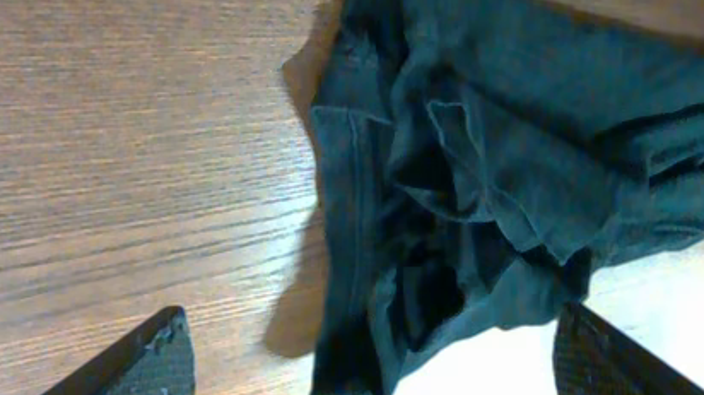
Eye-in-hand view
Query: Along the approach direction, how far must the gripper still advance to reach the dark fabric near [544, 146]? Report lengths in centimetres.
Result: About 15.5 cm along the axis.
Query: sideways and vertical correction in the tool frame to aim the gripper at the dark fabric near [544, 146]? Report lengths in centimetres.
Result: Shift 7.7 cm right and 4.2 cm down.
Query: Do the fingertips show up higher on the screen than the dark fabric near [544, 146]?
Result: No.
